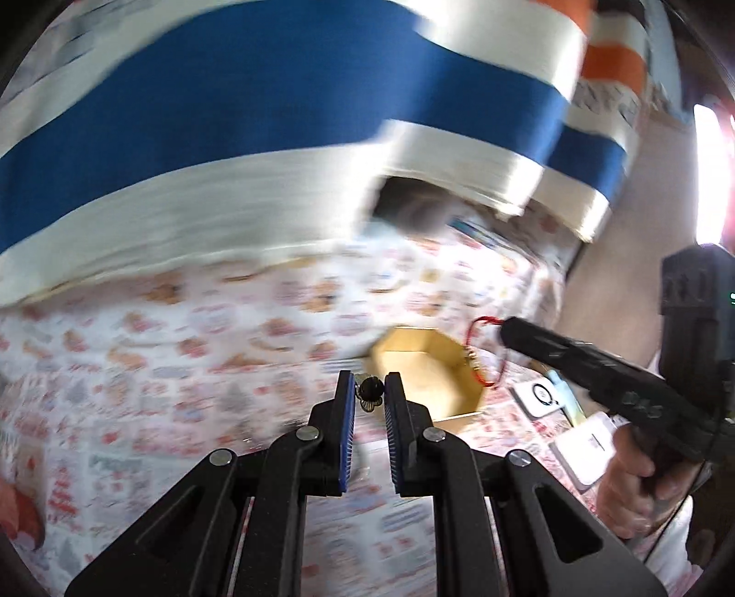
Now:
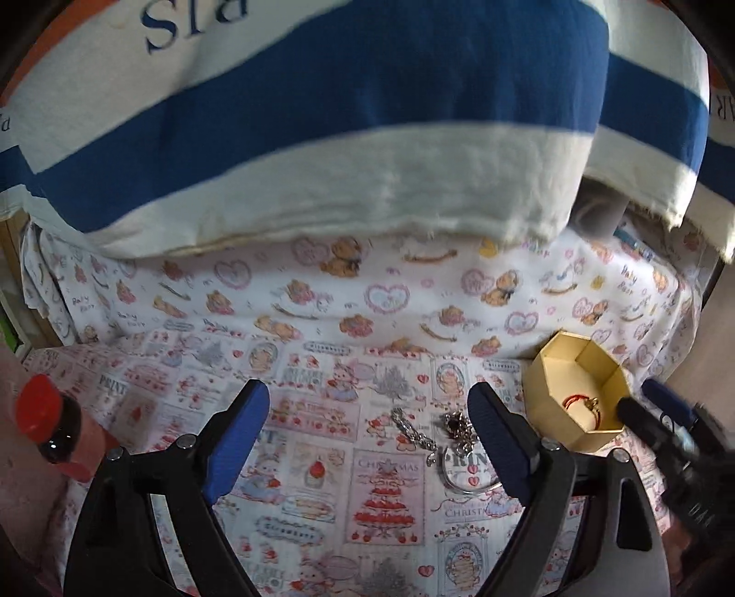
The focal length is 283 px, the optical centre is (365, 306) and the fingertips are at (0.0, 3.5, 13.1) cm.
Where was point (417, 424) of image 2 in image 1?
[262, 434]
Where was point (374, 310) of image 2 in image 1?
[205, 331]
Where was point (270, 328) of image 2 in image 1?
[120, 359]
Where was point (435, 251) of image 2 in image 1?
[247, 269]
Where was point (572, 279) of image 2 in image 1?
[400, 277]
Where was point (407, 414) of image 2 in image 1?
[252, 427]
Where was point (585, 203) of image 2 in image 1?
[410, 201]
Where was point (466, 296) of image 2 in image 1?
[287, 307]
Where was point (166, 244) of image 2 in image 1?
[18, 293]
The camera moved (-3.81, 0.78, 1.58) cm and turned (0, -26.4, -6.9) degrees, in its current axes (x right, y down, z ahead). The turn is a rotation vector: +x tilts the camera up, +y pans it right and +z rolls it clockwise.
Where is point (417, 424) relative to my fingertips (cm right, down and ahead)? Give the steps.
Same point in image 1: (262, 434)
Lens distortion: too large to triangulate
Depth by eye ≈ 21.2 cm
Right of the camera ≈ 4.2 cm
Down from the camera ≈ 9.5 cm
From the fingertips = (right, down, depth) - fingertips = (4.2, 9.5, 21.2) - (0.0, 3.5, 13.1) = (4.2, 6.0, 8.1) cm
Between the fingers? no
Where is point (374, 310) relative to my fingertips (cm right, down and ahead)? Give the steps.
Same point in image 1: (205, 331)
Lens distortion: too large to triangulate
Depth by eye ≈ 23.9 cm
Right of the camera = (x - centre x) * depth / focal length = (374 - 365) * 23.9 / 283 = 0.8 cm
Down from the camera = (y - centre y) * depth / focal length = (310 - 306) * 23.9 / 283 = 0.3 cm
From the fingertips = (right, down, depth) - fingertips = (0.8, 0.3, 23.9) - (0.0, 3.5, 13.1) = (0.8, -3.2, 10.8) cm
Between the fingers? no
